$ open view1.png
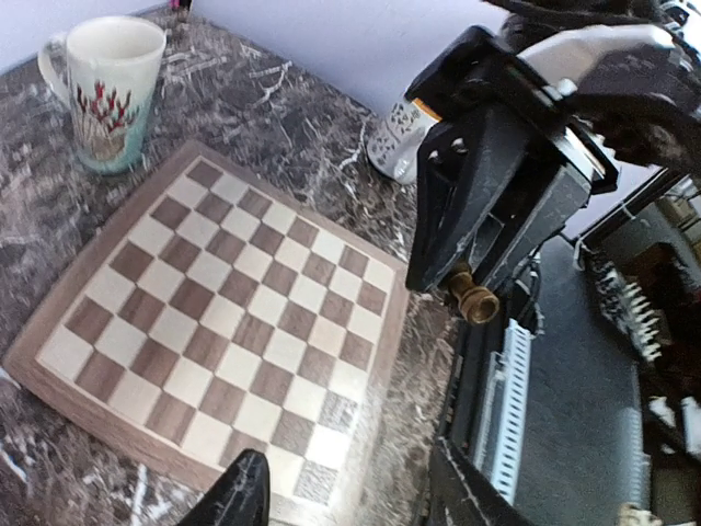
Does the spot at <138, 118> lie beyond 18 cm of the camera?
yes
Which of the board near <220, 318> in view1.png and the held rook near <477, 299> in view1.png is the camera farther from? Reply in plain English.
Of the board near <220, 318> in view1.png and the held rook near <477, 299> in view1.png, the one with the larger depth is the board.
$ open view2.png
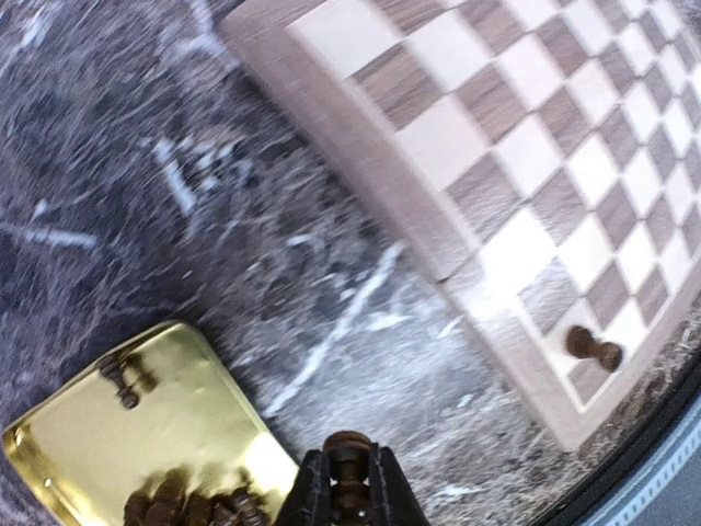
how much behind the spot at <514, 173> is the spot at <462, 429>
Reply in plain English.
Seen from the camera, the spot at <462, 429> lies further off than the spot at <514, 173> by about 4.1 cm.
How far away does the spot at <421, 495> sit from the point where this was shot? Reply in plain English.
The spot at <421, 495> lies at roughly 19.2 cm from the camera.
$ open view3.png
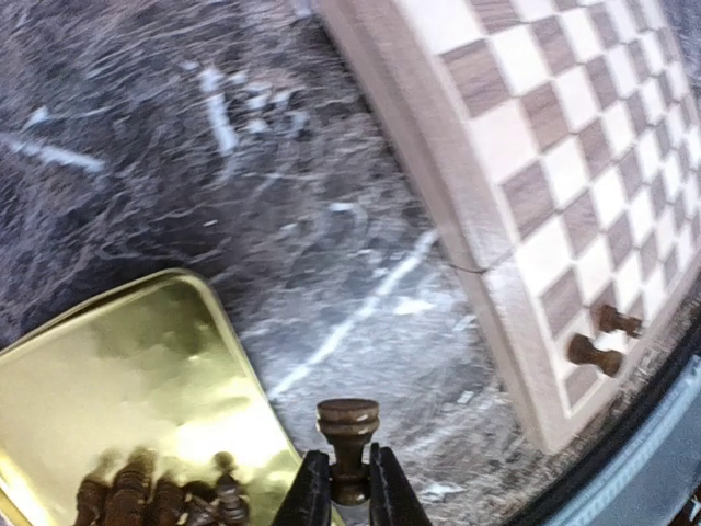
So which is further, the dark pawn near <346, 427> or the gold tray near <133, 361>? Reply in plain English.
Between the dark pawn near <346, 427> and the gold tray near <133, 361>, the one lying at greater depth is the gold tray.
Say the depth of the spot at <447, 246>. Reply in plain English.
The spot at <447, 246> appears at a camera distance of 16.5 cm.
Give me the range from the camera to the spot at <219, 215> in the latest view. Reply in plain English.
The photo places the spot at <219, 215> in the latest view at a depth of 14.4 cm.
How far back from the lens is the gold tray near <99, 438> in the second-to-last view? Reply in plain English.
Measured from the camera, the gold tray near <99, 438> in the second-to-last view is 16.7 cm away.
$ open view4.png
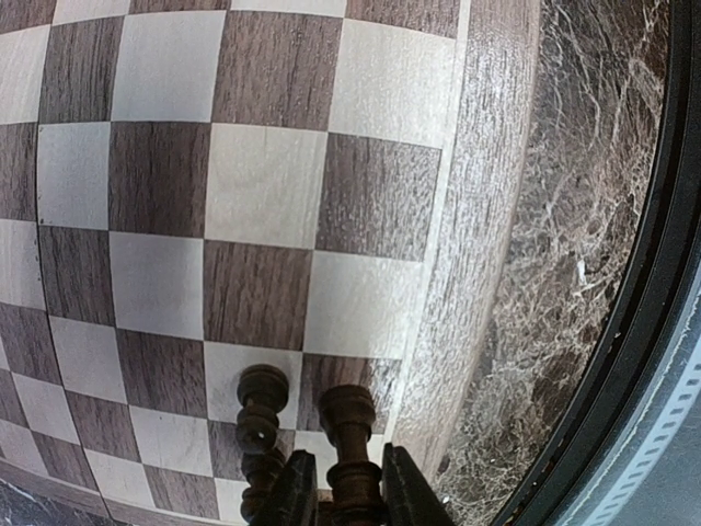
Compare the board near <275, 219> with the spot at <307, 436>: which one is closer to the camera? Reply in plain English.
Between the spot at <307, 436> and the board near <275, 219>, the nearer to the camera turns out to be the board near <275, 219>.
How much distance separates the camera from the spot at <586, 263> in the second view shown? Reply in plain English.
In camera coordinates, the spot at <586, 263> in the second view shown has a depth of 15.9 cm.
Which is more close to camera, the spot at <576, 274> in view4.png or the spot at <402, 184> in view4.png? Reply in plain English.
Between the spot at <402, 184> in view4.png and the spot at <576, 274> in view4.png, the nearer to the camera turns out to be the spot at <402, 184> in view4.png.
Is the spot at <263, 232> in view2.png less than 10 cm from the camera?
no
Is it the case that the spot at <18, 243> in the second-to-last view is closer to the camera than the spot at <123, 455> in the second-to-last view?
yes
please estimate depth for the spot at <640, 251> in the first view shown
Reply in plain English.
The spot at <640, 251> in the first view shown lies at roughly 313.7 cm from the camera.
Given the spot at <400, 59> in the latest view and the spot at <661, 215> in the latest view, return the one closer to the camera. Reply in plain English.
Of the two, the spot at <400, 59> in the latest view and the spot at <661, 215> in the latest view, the one nearest the camera is the spot at <400, 59> in the latest view.
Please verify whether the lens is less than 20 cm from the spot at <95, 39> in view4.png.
yes
